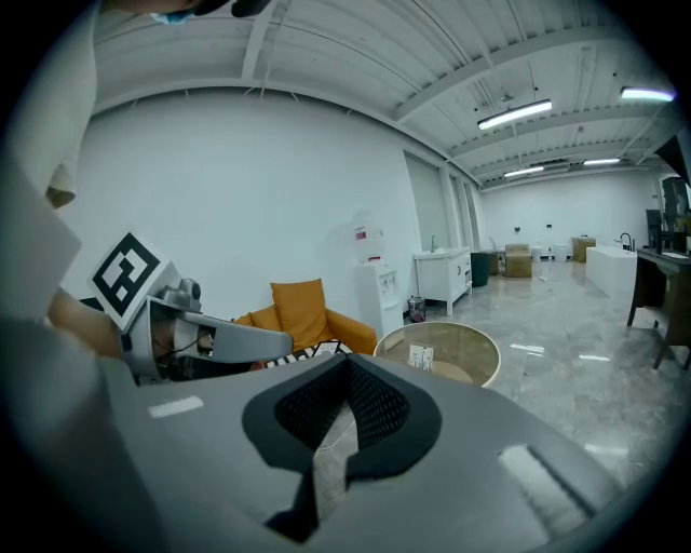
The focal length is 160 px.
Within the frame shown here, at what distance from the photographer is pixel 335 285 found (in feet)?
4.792

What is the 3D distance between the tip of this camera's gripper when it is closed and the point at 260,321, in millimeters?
1051

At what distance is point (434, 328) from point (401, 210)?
5.249 feet

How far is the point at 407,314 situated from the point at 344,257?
3.859 feet

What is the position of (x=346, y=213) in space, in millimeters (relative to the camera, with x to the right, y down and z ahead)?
(-6, -594, 1533)

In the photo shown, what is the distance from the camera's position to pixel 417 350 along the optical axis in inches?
21.99

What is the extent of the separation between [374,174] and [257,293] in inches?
69.66

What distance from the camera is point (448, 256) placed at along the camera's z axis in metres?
1.715

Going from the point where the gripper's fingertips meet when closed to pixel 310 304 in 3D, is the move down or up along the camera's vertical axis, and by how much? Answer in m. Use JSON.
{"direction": "down", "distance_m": 0.164}

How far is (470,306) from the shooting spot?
74.79 inches

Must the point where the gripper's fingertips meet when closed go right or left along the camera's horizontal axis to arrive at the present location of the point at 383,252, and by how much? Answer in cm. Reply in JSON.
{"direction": "right", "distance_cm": 34.0}

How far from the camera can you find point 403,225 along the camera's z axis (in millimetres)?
2010

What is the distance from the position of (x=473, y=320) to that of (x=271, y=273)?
2.122 meters

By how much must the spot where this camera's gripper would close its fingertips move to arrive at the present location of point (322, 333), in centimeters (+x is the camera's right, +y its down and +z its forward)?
(-16.3, 36.1, 98.9)

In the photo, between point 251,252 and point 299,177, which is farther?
point 299,177

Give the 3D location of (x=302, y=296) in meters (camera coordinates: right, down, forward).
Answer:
(-0.319, 0.163, 1.156)

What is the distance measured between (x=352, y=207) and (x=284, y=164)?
2.469 ft

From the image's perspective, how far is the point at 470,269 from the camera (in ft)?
7.268

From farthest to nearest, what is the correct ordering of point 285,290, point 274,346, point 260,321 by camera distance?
point 285,290 → point 260,321 → point 274,346

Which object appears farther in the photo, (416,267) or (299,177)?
(416,267)

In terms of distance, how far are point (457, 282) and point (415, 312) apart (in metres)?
0.713

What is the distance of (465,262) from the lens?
6.847 ft

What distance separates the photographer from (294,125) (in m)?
1.216

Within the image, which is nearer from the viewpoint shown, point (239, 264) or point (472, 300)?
point (239, 264)

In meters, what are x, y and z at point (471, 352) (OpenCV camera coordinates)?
(0.656, 0.414, 0.686)

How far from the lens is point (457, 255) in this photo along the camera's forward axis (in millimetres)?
1877

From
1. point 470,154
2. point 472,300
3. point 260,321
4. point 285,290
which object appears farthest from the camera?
point 470,154
